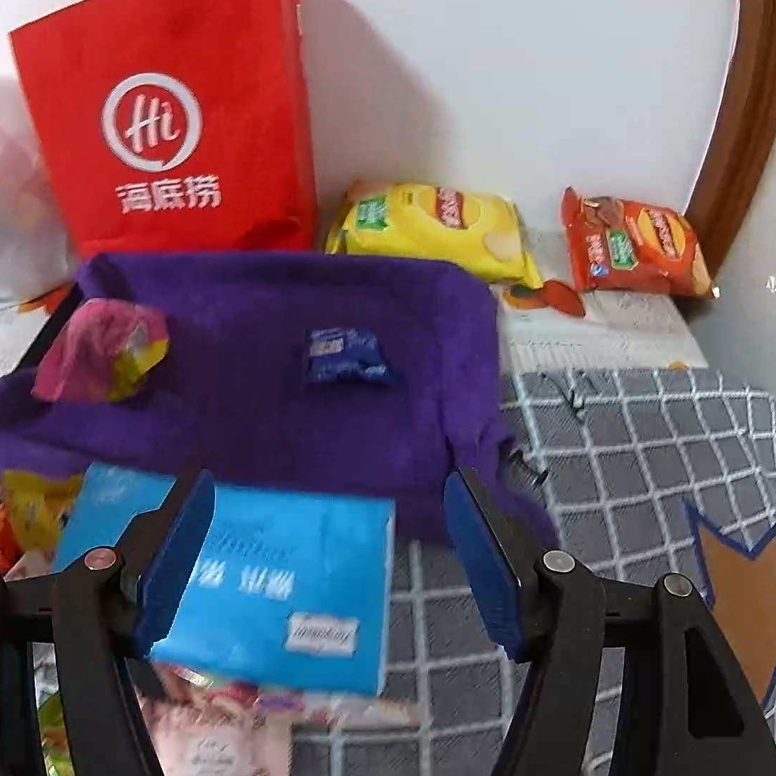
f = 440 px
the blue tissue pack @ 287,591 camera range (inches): 6.1
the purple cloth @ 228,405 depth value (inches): 11.3
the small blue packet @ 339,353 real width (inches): 2.0
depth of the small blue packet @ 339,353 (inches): 11.5
